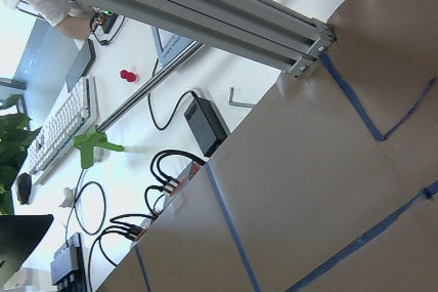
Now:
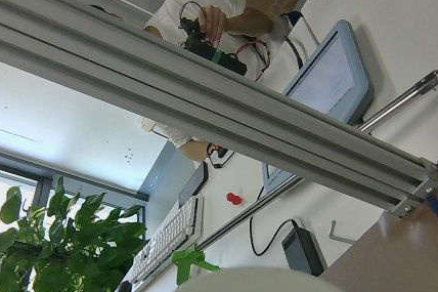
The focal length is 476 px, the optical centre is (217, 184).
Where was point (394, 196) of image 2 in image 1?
[290, 56]
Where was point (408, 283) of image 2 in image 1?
[306, 135]
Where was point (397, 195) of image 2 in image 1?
[292, 55]
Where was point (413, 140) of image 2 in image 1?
[303, 2]
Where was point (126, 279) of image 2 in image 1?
[23, 171]
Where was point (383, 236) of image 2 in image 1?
[281, 96]
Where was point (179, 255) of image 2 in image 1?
[80, 139]
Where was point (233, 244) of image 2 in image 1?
[134, 122]
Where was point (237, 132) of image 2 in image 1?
[143, 2]
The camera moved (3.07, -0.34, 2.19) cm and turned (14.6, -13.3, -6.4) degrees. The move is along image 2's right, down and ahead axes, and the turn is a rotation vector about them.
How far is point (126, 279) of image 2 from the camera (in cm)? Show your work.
Same point in image 1: (23, 171)
Lens distortion: small
With the camera's turn undone = (23, 171) rotated by (-14.6, 13.3, 6.4) degrees = (136, 276)
Shift in x = 136 - 126 = 10 px
Pixels from centre = 136 - 217 = -81 px
Depth = (focal length * move right - pixels from centre * move ahead) / shift = (476 * 3.07 - (-81) * 2.19) / 10 = (1461.32 - (-177.39)) / 10 = 1638.71 / 10 = 163.9 cm
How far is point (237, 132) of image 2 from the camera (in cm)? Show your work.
Same point in image 1: (143, 2)
Lens distortion: small
With the camera's turn undone = (143, 2) rotated by (-14.6, 13.3, 6.4) degrees = (268, 131)
Shift in x = 268 - 237 = 31 px
Pixels from centre = 268 - 217 = 51 px
Depth = (focal length * move right - pixels from centre * move ahead) / shift = (476 * 3.07 - 51 * 2.19) / 31 = (1461.32 - 111.69) / 31 = 1349.63 / 31 = 43.5 cm
